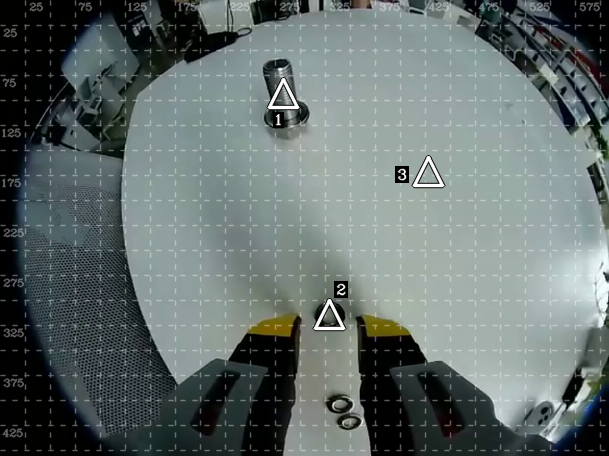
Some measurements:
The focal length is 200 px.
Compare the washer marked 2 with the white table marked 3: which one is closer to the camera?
Pretty sure it's the washer.
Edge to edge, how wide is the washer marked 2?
0.7 inches, roughly.
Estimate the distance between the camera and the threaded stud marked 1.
Close to 4.4 inches.
